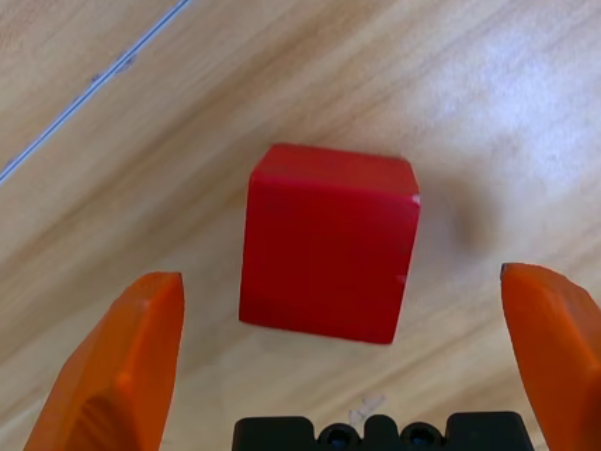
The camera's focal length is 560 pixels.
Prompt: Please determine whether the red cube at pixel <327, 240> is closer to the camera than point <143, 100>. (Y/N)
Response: Y

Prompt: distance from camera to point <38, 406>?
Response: 20.9 cm

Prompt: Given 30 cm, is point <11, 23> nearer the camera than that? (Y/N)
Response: Y

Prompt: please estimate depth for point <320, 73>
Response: 15.7 cm

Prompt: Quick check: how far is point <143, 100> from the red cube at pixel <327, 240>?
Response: 7.4 cm

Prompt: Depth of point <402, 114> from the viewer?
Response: 15.8 cm

